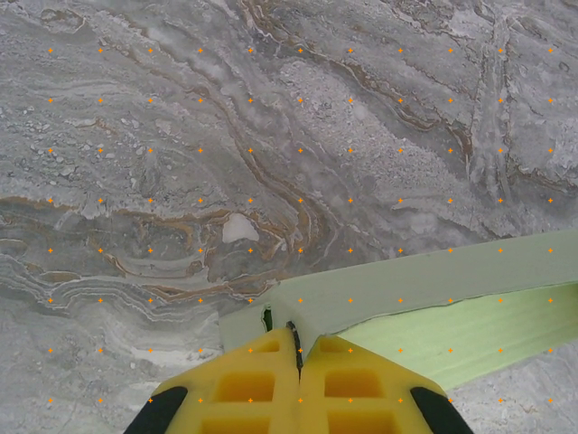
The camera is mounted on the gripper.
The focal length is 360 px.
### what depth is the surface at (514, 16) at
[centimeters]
35.0

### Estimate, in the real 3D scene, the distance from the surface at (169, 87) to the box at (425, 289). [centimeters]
19.2

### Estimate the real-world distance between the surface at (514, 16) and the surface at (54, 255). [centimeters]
44.1

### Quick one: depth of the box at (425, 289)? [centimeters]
10.1

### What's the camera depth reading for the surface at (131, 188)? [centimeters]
19.6

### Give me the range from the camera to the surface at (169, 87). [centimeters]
21.7

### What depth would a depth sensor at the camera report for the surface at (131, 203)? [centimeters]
19.4

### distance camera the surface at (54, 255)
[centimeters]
17.7

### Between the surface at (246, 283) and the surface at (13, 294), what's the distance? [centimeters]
11.3

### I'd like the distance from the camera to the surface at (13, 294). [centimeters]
16.8

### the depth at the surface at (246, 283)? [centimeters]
20.5

